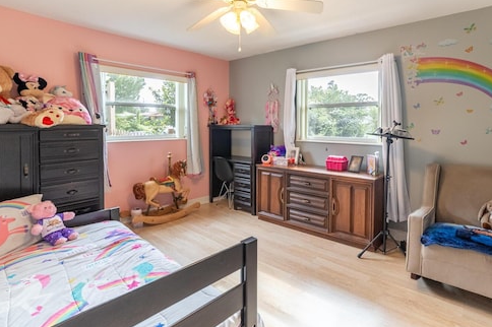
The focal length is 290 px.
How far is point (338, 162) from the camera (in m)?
3.561
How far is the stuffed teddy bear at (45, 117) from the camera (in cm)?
257.2
